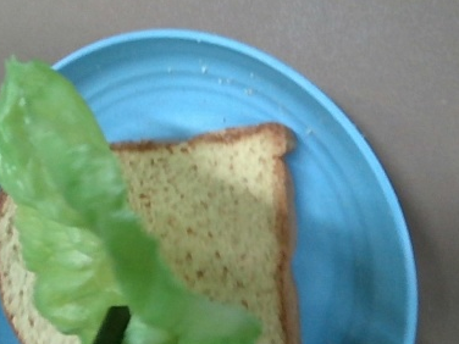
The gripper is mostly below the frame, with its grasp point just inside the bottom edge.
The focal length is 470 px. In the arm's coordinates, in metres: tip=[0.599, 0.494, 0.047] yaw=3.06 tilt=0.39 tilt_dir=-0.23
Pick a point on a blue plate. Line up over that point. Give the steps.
Blue plate: pixel (165, 83)
Spot straight below the gripper: (219, 292)
Gap right in the image ≈ -0.016 m
Gap up in the image ≈ 0.091 m
Image right, in the arm's axes = (cos(yaw), sin(yaw)) = (cos(3.06), sin(3.06)) = (-0.997, 0.082)
Image up, in the arm's axes = (-sin(yaw), cos(yaw)) = (-0.082, -0.997)
Move = gap right * image right + gap up * image up = -0.016 * (-0.997, 0.082) + 0.091 * (-0.082, -0.997) = (0.008, -0.092) m
New position = tip + move = (0.599, 0.494) + (0.008, -0.092) = (0.607, 0.402) m
Length of the move = sqrt(0.008^2 + (-0.092)^2) = 0.092 m
Lined up before moving (within 0.02 m)? 0.092 >= 0.02, so no
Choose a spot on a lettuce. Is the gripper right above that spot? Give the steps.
Lettuce: pixel (94, 260)
Spot straight below the gripper: (219, 292)
Gap right in the image ≈ -0.022 m
Gap up in the image ≈ 0.027 m
Image right, in the arm's axes = (cos(yaw), sin(yaw)) = (cos(3.06), sin(3.06)) = (-0.997, 0.082)
Image up, in the arm's axes = (-sin(yaw), cos(yaw)) = (-0.082, -0.997)
Move = gap right * image right + gap up * image up = -0.022 * (-0.997, 0.082) + 0.027 * (-0.082, -0.997) = (0.020, -0.029) m
New position = tip + move = (0.599, 0.494) + (0.020, -0.029) = (0.619, 0.465) m
Length of the move = sqrt(0.020^2 + (-0.029)^2) = 0.035 m
Lined up (within 0.02 m)? 0.035 >= 0.02, so no
